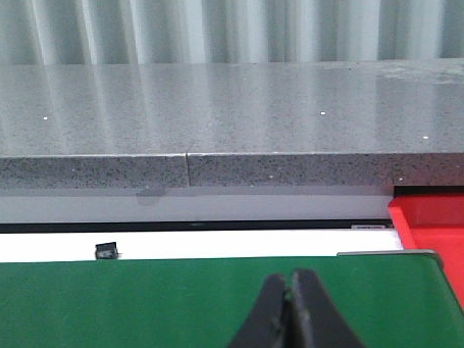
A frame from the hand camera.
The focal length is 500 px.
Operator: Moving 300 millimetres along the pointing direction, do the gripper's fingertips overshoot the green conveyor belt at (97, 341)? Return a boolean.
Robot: true
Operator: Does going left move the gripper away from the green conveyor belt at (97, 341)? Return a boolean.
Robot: false
